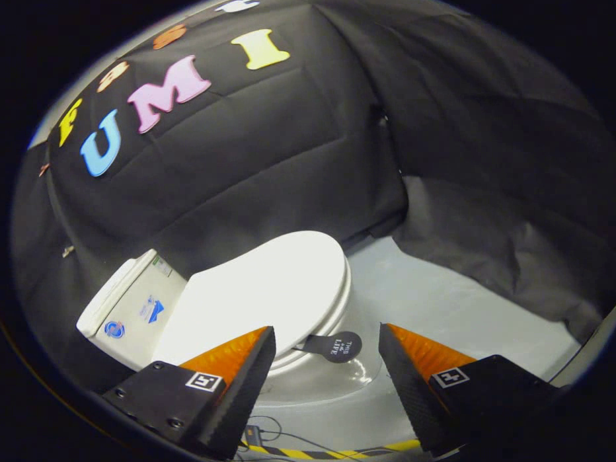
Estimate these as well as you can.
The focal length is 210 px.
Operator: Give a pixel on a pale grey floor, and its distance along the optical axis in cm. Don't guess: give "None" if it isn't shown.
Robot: [461, 310], 43.5 cm
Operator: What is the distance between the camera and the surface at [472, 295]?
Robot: 45.7 cm
